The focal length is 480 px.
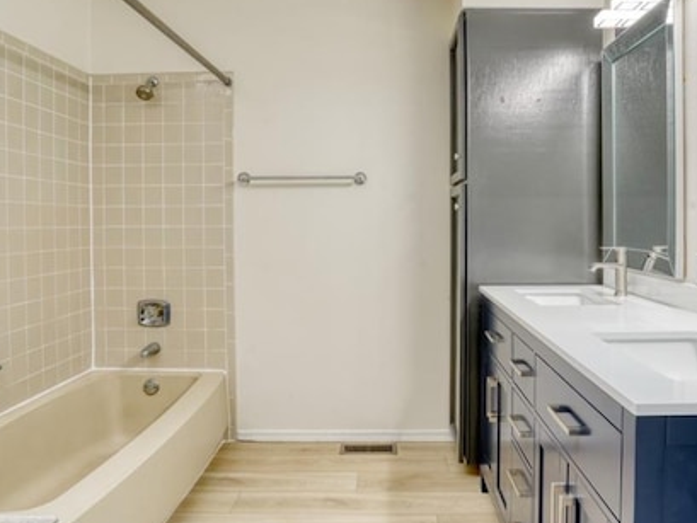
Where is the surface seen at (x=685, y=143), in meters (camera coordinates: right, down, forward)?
(1.11, -0.39, 1.47)

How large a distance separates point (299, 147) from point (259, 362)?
115cm

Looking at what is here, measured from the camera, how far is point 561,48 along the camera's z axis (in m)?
1.95

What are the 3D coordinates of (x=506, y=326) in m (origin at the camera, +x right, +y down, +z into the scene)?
(0.55, 0.22, 1.63)

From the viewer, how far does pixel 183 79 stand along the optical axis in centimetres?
249

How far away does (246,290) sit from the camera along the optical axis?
2.57m

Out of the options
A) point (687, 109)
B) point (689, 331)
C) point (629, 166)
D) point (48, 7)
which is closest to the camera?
point (689, 331)

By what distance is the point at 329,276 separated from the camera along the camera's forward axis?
8.27 ft

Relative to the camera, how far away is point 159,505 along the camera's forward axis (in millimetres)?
1756

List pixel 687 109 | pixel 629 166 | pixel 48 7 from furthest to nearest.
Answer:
pixel 48 7
pixel 629 166
pixel 687 109

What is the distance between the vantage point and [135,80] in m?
2.53

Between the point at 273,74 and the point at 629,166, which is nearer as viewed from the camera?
the point at 629,166

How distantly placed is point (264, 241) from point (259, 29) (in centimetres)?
110

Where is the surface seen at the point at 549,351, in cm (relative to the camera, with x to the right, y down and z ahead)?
(52, 23, 121)

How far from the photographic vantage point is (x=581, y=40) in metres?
1.95

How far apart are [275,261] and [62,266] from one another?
0.99 m

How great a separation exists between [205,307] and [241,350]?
0.29 metres

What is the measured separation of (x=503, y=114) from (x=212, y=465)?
2.11 metres

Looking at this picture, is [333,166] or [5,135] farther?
[333,166]

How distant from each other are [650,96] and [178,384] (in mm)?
2481

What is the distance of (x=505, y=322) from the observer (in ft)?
5.44

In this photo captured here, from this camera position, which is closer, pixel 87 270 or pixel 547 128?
pixel 547 128

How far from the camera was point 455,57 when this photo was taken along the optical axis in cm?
221
